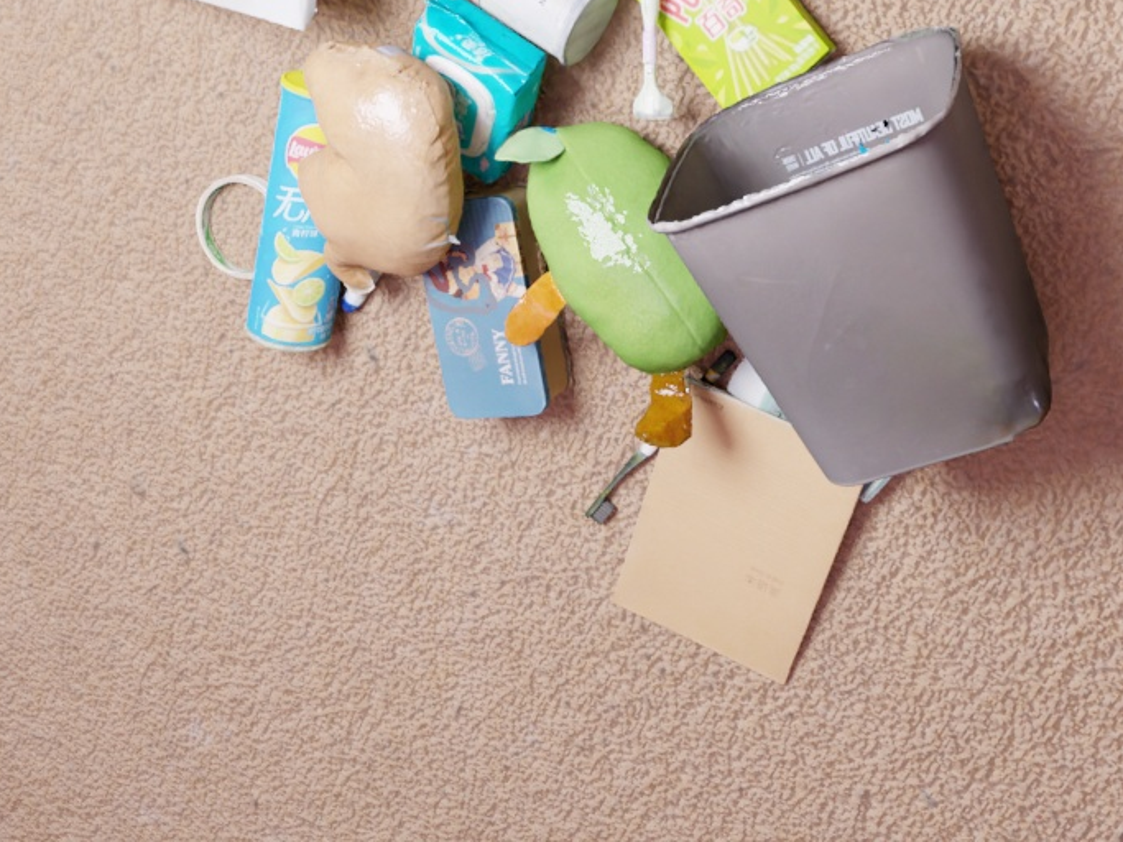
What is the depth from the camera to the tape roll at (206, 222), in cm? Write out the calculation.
Edge pixels: (242, 174), (226, 276)
Physical size across the view ~ 8.4 cm
Size in the image = sqrt((242 - 226)**2 + (276 - 174)**2) = 103 px
Focal length ~ 1510 px
Distance = focal length * physical size / size in the image = 1510 * 8.4 / 103 = 123.1 cm
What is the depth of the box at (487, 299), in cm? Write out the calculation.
Edge pixels: (471, 197), (517, 417)
Physical size across the view ~ 17.0 cm
Size in the image = sqrt((517 - 471)**2 + (417 - 197)**2) = 225 px
Distance = focal length * physical size / size in the image = 1510 * 17.0 / 225 = 114.1 cm
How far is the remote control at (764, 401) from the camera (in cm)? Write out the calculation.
Edge pixels: (730, 372), (879, 493)
Physical size across the view ~ 13.8 cm
Size in the image = sqrt((879 - 730)**2 + (493 - 372)**2) = 192 px
Distance = focal length * physical size / size in the image = 1510 * 13.8 / 192 = 108.5 cm
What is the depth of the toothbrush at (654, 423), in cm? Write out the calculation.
Edge pixels: (714, 354), (604, 524)
Physical size across the view ~ 15.3 cm
Size in the image = sqrt((714 - 604)**2 + (524 - 354)**2) = 202 px
Distance = focal length * physical size / size in the image = 1510 * 15.3 / 202 = 114.4 cm
